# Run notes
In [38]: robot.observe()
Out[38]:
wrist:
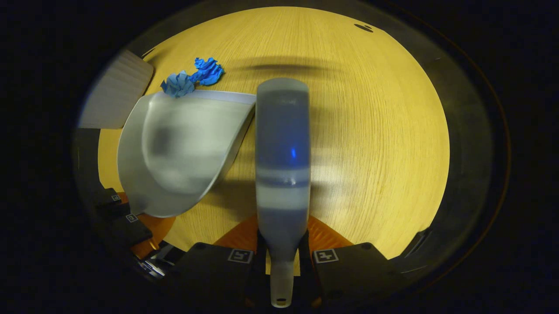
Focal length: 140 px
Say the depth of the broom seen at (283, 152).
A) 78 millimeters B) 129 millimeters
A
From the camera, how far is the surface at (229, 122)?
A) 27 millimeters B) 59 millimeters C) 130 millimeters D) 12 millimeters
C
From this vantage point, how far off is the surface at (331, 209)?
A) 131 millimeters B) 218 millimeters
A
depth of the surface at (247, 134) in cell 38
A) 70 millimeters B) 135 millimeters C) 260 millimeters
B
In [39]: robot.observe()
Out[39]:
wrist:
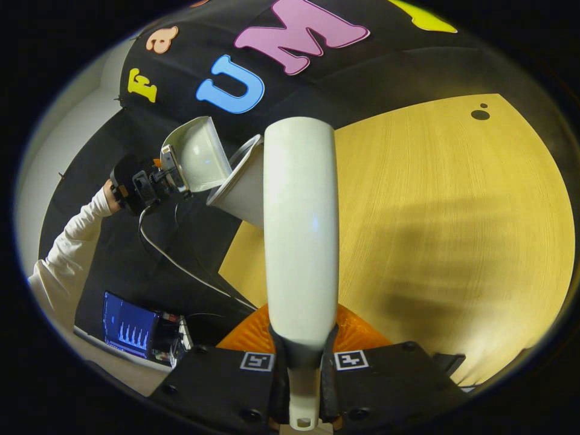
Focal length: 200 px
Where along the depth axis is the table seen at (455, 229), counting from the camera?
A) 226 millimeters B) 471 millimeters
A
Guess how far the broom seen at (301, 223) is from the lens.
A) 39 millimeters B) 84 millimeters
B
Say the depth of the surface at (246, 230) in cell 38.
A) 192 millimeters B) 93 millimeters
B
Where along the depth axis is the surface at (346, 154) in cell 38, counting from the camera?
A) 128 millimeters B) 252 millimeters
A
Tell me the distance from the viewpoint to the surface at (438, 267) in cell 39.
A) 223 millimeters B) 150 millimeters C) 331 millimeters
A
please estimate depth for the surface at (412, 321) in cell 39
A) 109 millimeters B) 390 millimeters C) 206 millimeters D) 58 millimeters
C
